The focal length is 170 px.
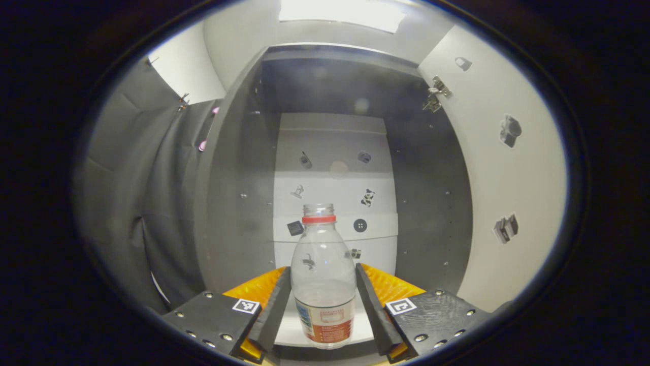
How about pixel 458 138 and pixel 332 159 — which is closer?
pixel 458 138

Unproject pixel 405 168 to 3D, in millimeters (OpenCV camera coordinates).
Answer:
(232, -54, 419)

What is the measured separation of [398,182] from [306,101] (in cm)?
40.2

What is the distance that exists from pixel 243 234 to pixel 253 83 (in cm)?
28.0

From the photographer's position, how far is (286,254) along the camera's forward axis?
40.0cm

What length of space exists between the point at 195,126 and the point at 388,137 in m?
0.991

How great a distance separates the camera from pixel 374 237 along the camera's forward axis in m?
0.429

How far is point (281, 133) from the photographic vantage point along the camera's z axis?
0.496 m

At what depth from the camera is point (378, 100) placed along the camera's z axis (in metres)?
0.417

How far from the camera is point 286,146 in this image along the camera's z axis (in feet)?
1.587

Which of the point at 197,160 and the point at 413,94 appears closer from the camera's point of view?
the point at 413,94

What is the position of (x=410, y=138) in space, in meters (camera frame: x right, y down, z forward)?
(0.238, -0.146, 0.385)

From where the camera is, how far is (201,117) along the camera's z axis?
68.2 centimetres

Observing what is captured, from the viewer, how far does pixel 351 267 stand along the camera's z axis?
11.8cm

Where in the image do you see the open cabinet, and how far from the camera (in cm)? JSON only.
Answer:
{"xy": [244, 177], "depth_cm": 22.5}

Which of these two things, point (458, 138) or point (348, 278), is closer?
point (348, 278)

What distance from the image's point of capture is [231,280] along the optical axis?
14.1cm

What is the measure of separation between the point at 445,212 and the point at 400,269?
0.254 metres
